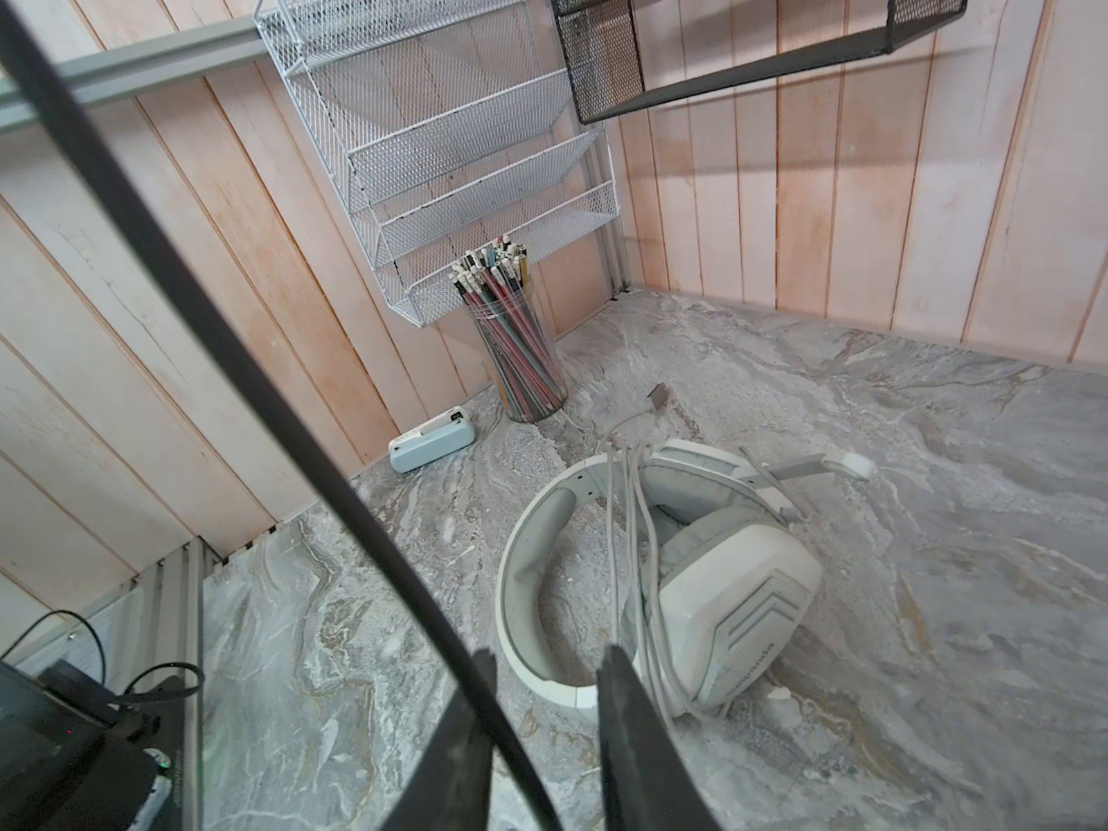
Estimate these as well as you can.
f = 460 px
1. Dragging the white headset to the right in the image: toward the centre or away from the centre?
away from the centre
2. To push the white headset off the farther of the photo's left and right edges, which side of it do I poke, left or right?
right
